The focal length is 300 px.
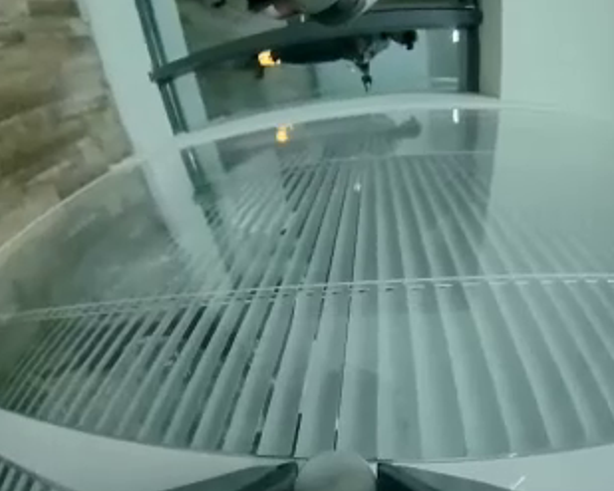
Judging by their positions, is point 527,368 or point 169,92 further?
point 169,92

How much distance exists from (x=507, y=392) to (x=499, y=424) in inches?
0.75

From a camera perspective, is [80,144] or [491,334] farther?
[80,144]

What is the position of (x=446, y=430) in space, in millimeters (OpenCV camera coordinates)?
(66, 86, 115)

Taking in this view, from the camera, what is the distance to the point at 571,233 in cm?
26.8

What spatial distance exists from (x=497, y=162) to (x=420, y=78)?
1424mm

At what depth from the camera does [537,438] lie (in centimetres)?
10.0

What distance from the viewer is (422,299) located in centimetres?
22.0

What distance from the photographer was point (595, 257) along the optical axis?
0.226 meters

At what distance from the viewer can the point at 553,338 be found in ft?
0.477

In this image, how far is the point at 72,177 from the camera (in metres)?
1.249

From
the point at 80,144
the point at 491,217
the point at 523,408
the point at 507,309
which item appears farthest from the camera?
the point at 80,144

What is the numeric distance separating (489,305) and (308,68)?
1872mm

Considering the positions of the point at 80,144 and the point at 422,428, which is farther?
the point at 80,144

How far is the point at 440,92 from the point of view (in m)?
1.575

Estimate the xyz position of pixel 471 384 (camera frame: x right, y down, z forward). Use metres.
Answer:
(0.086, 0.069, 0.130)

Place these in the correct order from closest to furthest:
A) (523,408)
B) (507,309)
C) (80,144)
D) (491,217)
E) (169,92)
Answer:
(523,408) → (507,309) → (491,217) → (80,144) → (169,92)

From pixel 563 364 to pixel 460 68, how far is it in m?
1.909

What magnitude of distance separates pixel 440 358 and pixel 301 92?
194.0 cm

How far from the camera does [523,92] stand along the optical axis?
1.215 meters

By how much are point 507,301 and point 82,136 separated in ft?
5.758

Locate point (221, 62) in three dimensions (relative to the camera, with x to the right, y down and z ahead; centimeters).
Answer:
(-52.9, -114.2, 179.0)

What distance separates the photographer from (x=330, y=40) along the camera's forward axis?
61.48 inches
